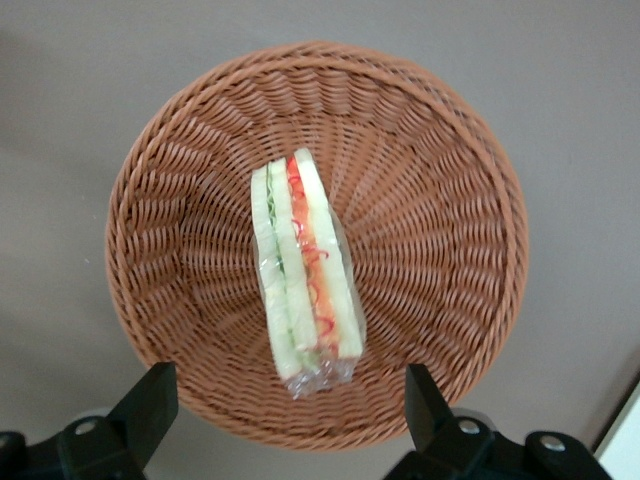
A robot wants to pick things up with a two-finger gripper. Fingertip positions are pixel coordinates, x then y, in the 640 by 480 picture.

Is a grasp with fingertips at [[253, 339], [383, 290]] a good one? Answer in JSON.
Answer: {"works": true}

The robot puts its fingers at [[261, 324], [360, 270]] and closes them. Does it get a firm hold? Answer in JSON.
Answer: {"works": true}

